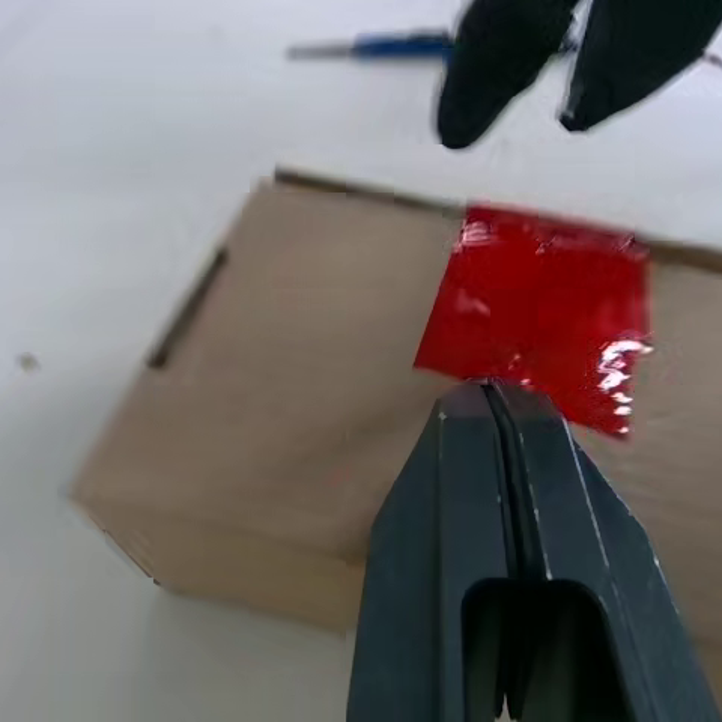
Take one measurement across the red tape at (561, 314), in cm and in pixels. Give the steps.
True span: about 4.5 cm
Edge pixels: (444, 274), (651, 345)
Span in the image = sqrt((651 - 444)^2 + (345 - 274)^2) = 219 px
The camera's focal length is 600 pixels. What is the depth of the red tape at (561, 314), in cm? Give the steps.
Distance from the camera = focal length * true span / span in the image = 600 * 4.5 / 219 = 12.3 cm
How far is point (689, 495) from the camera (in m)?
0.10
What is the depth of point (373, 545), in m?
0.06
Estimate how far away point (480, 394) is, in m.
0.08
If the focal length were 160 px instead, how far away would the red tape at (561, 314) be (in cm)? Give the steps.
Distance from the camera = focal length * true span / span in the image = 160 * 4.5 / 219 = 3.3 cm
